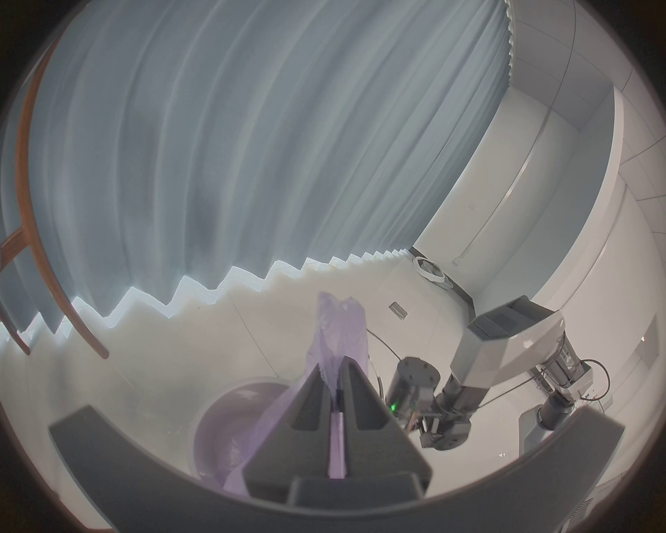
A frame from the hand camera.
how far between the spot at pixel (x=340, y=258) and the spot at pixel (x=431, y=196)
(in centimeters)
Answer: 100.2cm.
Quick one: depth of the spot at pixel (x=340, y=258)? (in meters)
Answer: 1.151m.
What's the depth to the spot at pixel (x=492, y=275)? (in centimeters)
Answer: 163.0cm.
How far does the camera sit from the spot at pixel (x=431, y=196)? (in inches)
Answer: 54.1in.
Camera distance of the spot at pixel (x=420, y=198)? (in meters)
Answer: 1.260m.
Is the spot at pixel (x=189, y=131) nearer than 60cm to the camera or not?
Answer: Yes.
